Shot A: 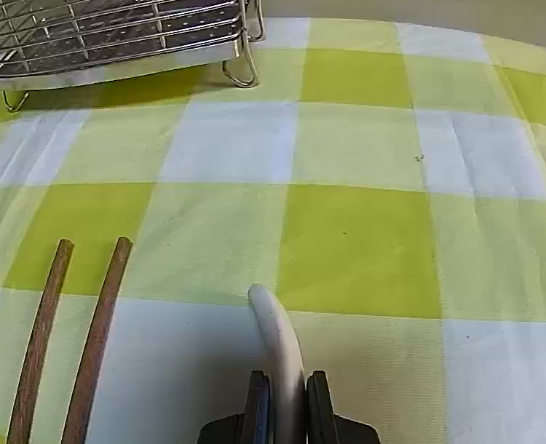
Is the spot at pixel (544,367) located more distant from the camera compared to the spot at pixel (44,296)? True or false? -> False.
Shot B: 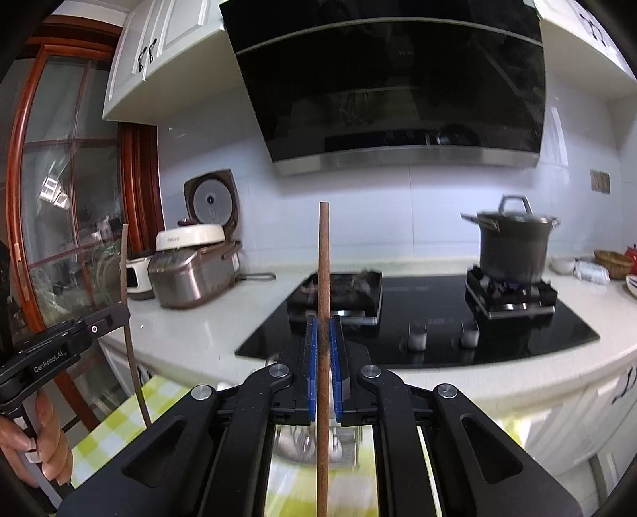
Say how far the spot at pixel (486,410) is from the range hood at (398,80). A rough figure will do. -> Approximately 30in.
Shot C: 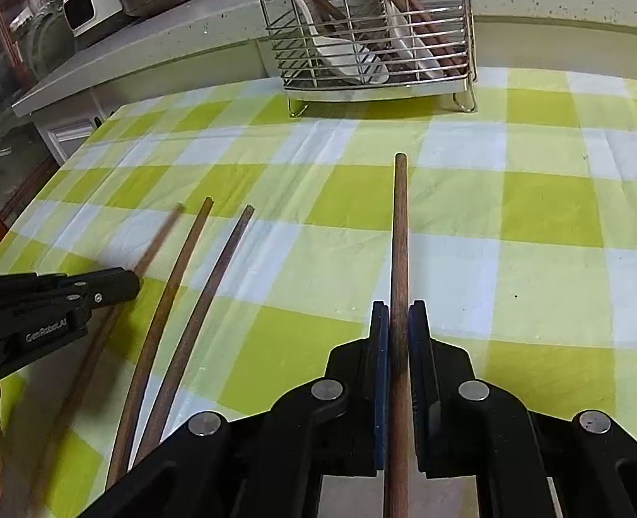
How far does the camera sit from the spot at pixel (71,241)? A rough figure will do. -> Approximately 13in.
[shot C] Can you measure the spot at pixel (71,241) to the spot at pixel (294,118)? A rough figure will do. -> Approximately 10in.
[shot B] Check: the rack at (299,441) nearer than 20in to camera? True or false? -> True.
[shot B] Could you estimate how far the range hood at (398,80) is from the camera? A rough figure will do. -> Approximately 19in.
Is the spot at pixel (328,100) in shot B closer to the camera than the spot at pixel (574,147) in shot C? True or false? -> False.
